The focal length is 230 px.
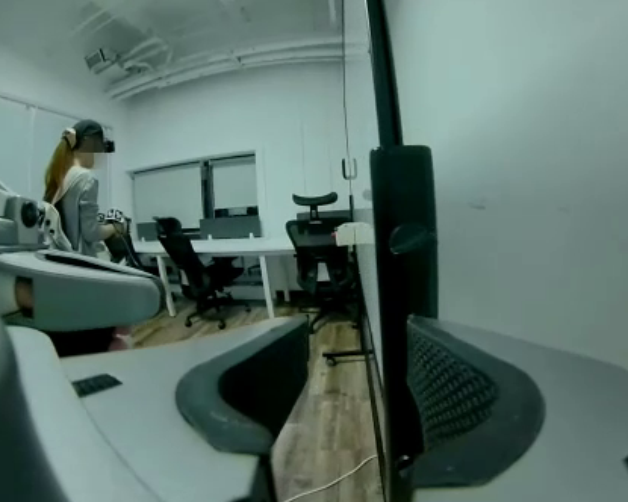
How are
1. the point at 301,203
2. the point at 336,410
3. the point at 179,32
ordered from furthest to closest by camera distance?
the point at 179,32 → the point at 301,203 → the point at 336,410

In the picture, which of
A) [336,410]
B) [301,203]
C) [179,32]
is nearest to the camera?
[336,410]

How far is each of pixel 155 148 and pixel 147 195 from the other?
682 millimetres

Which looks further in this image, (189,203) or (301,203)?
(189,203)

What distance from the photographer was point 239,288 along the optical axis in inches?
111.93

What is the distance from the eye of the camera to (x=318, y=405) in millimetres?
1253

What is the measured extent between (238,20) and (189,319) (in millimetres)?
3560

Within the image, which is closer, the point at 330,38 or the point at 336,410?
the point at 336,410

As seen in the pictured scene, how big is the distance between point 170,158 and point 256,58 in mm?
1727

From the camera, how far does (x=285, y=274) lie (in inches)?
106.23

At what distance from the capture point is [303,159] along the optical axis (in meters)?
2.437

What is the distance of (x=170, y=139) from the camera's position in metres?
2.690

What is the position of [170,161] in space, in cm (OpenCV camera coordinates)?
(-198.1, -111.1, 275.0)

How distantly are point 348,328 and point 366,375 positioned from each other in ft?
1.845

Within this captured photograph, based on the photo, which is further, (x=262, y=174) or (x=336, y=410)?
(x=262, y=174)

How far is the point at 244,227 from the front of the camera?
2.618 metres

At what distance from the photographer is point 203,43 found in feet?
7.337

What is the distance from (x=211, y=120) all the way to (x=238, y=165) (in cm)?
71.1

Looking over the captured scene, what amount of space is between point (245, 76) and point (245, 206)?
164.2 centimetres

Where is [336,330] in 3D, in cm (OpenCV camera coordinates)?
(18.1, 68.6, 197.3)

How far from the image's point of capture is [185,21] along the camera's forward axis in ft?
6.210

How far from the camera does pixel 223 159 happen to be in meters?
2.678

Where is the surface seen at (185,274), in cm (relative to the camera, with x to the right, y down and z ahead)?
(-121.9, 25.3, 213.1)
